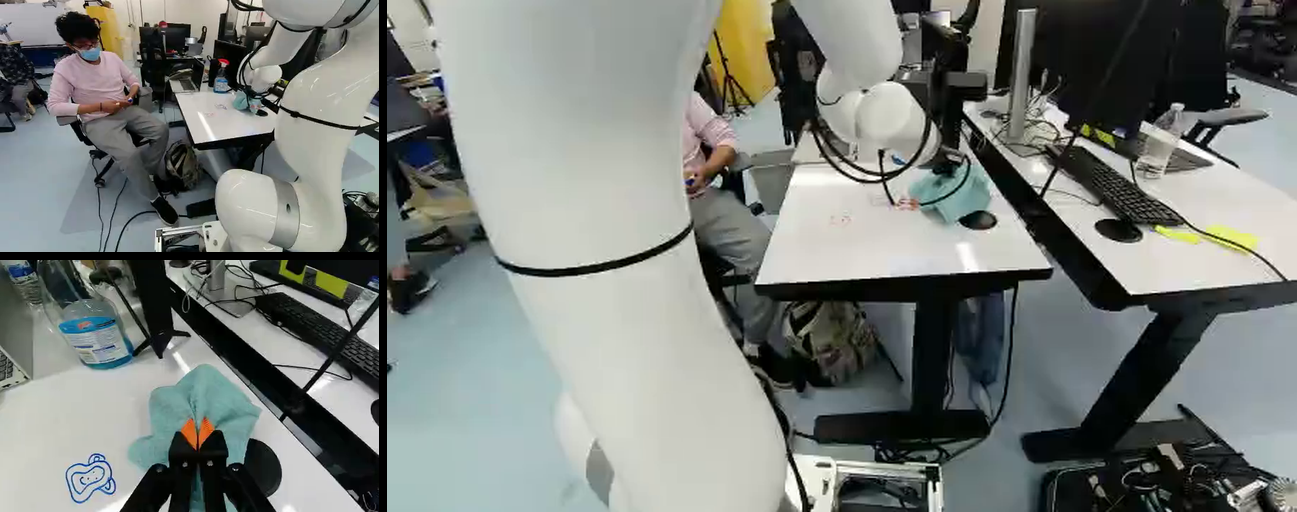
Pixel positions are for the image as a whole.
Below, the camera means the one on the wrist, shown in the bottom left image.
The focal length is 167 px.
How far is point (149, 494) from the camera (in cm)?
10.5
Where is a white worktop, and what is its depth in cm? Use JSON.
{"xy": [33, 433], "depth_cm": 29.2}
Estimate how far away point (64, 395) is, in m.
0.337
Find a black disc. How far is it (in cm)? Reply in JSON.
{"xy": [265, 467], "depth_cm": 26.0}
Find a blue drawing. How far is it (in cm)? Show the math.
Pixel: (90, 477)
Opposite edges: (67, 484), (111, 471)
Size in pixels = sqrt((111 - 67)^2 + (484 - 471)^2) = 46 px
Actual size ≈ 6.6 cm
Distance = focal length * actual size / size in pixels = 167 * 6.6 / 46 = 24.0 cm
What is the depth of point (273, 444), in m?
0.283
